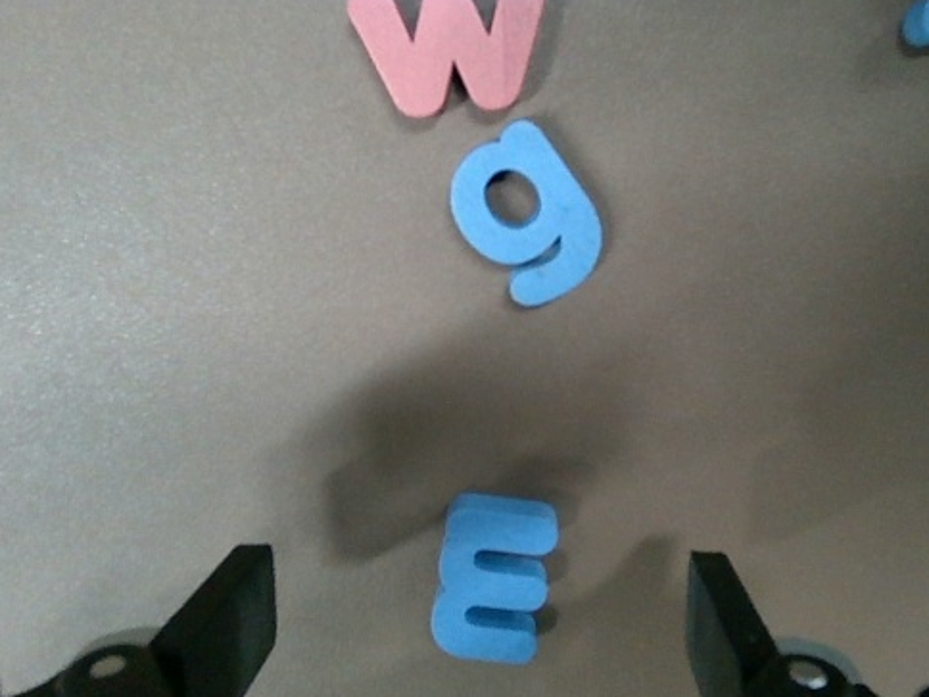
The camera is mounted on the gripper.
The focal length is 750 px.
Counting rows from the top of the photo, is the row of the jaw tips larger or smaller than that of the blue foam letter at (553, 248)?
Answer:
The row number is larger for the jaw tips.
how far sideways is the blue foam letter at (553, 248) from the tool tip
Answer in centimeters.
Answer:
Maybe 1.5 cm right.
